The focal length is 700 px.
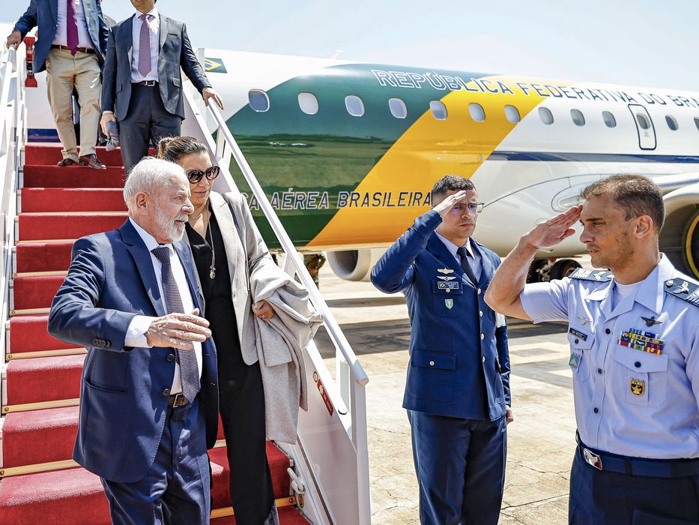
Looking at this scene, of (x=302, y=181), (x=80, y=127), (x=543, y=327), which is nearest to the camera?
(x=80, y=127)

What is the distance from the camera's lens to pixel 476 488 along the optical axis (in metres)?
2.79

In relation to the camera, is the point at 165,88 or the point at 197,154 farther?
the point at 165,88

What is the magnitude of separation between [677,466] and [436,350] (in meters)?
1.17

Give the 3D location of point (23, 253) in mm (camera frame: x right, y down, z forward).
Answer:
(-1888, -54, 4032)

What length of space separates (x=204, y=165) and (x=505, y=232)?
737 cm

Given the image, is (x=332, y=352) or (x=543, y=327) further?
(x=543, y=327)

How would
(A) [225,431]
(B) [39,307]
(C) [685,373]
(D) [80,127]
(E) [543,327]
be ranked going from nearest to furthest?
1. (C) [685,373]
2. (A) [225,431]
3. (B) [39,307]
4. (D) [80,127]
5. (E) [543,327]

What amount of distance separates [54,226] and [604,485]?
11.9ft

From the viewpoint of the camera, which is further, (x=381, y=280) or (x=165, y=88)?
(x=165, y=88)

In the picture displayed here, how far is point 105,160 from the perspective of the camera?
559cm

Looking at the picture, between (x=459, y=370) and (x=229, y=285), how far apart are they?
99 cm

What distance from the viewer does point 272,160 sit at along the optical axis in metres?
7.22

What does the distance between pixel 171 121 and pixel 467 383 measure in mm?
2765

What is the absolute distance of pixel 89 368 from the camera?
2.08 metres

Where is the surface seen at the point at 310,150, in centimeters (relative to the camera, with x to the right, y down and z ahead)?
(-42, -120, 749)

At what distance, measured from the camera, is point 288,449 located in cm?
332

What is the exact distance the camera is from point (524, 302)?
7.51 feet

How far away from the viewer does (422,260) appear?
297 centimetres

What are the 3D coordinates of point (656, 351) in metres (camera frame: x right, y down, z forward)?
(0.80, 0.23, 1.83)

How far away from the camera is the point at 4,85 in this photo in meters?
4.44

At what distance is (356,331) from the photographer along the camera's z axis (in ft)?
34.5

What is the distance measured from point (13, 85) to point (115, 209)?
3.76 ft
